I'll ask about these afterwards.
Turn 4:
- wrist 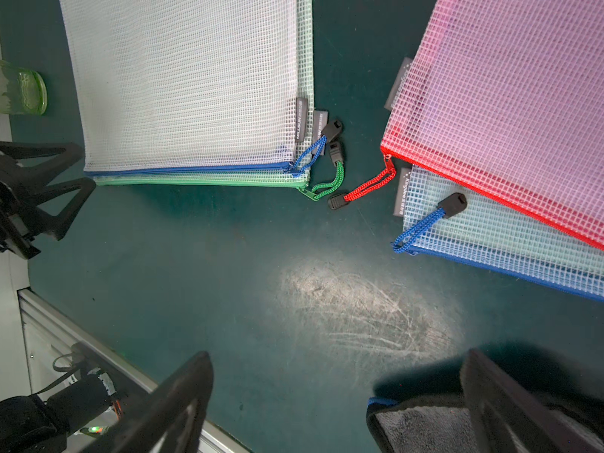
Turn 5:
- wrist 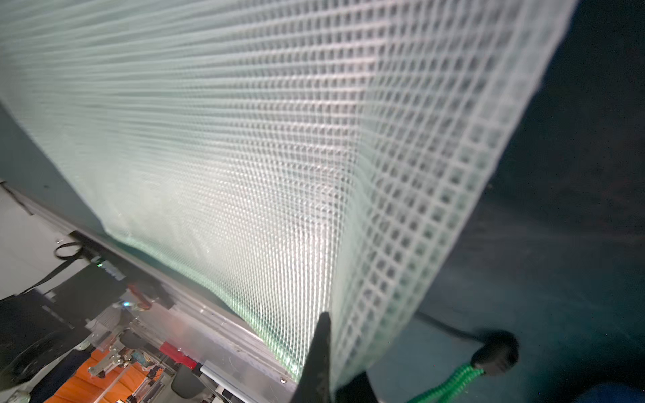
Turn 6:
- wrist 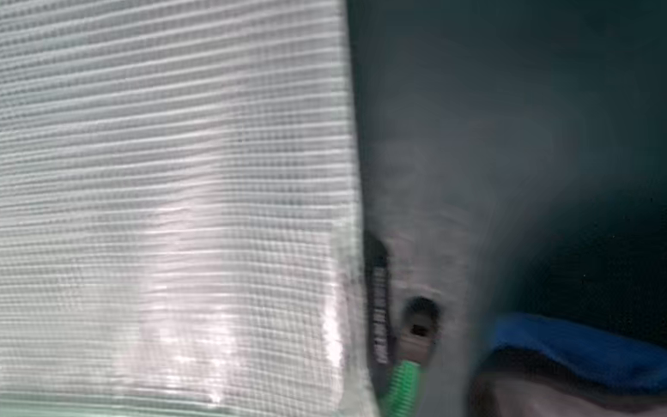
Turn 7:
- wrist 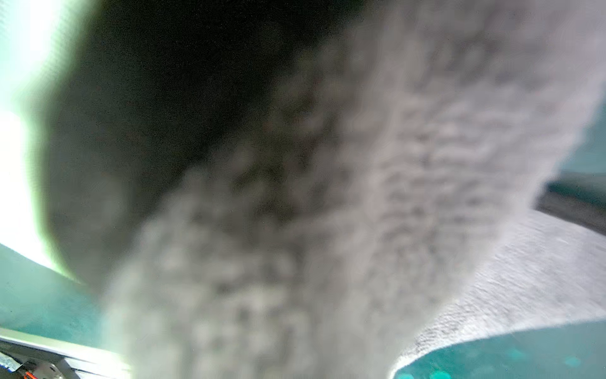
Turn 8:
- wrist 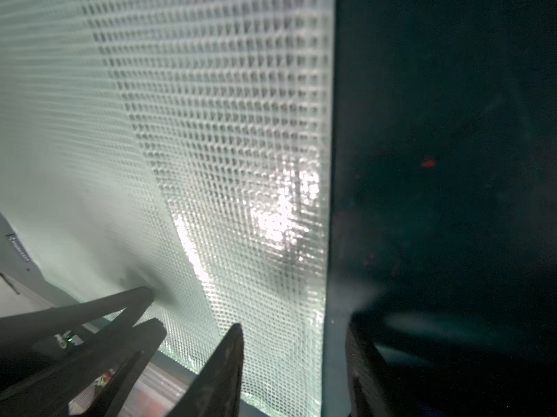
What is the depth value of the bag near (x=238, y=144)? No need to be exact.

8 cm

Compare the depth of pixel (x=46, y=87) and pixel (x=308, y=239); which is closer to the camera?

pixel (x=308, y=239)

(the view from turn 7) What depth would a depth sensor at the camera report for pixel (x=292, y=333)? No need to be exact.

5 cm

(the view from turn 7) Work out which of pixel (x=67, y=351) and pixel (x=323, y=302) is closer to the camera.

pixel (x=323, y=302)

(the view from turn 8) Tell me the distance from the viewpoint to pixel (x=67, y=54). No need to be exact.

9 cm

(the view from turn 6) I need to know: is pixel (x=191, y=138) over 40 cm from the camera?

no

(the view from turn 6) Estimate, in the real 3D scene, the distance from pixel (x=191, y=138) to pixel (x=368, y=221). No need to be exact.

6 cm

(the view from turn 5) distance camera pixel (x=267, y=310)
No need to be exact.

16 cm

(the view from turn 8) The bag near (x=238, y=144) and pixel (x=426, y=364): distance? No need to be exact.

10 cm

